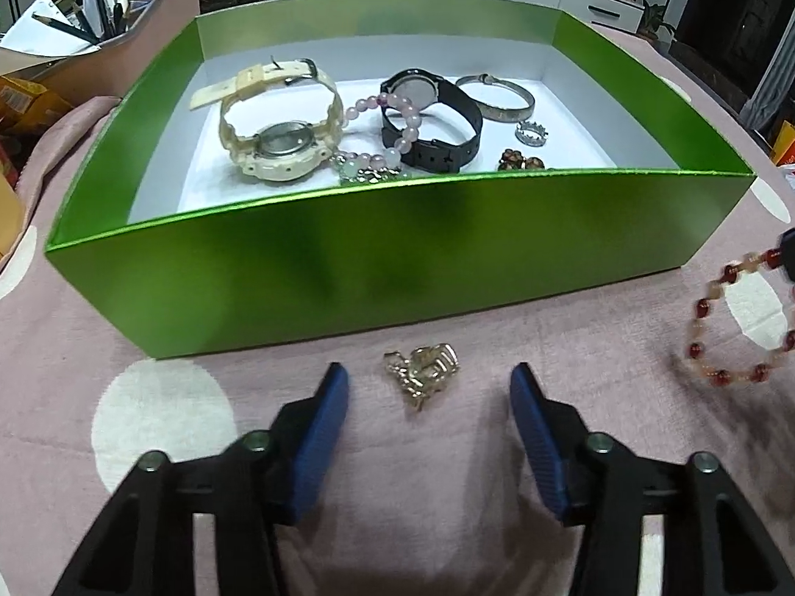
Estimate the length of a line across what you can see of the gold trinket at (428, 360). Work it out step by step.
Real size ≈ 2.3 cm
Edge pixels: (398, 384), (449, 344)
Size in the image = √((449 − 398)² + (384 − 344)²) = 65 px
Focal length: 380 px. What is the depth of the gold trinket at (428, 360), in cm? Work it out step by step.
Distance from the camera = focal length × real size / size in the image = 380 × 2.3 / 65 = 13.4 cm
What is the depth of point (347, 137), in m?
0.210
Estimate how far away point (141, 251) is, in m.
0.076
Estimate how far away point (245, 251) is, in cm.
8.8
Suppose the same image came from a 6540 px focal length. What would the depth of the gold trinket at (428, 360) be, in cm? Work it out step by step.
Distance from the camera = focal length × real size / size in the image = 6540 × 2.3 / 65 = 231.4 cm
